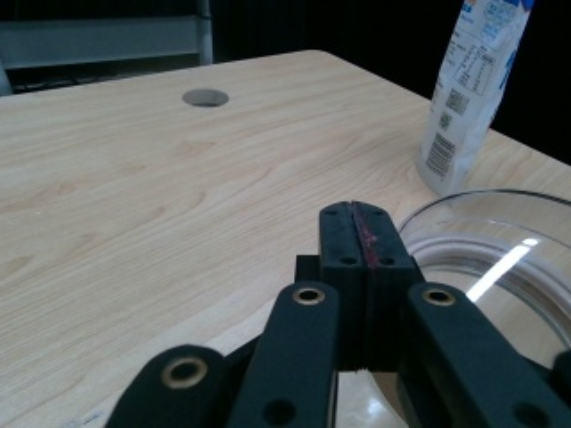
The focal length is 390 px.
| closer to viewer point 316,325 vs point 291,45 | point 316,325 |
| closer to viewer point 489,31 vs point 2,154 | point 489,31 |
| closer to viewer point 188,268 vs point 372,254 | point 372,254 |
